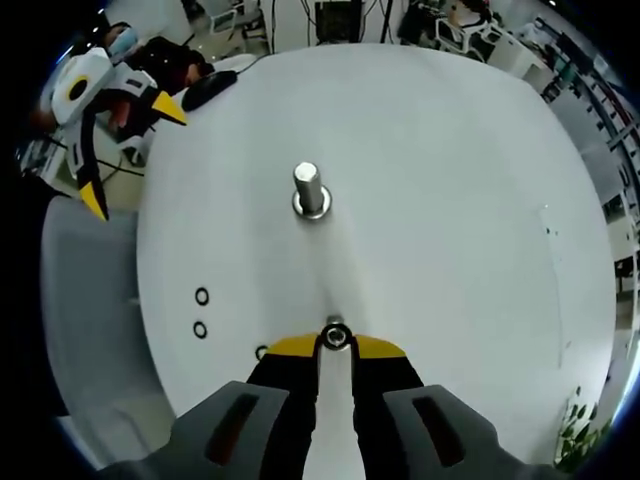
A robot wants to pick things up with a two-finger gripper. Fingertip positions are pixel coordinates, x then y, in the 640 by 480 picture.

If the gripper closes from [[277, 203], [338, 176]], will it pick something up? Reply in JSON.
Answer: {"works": true}

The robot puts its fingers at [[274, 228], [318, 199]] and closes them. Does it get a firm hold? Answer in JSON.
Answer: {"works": false, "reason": "finger_hits_object"}

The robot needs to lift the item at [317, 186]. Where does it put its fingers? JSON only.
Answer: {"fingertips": [[286, 196], [334, 185]]}

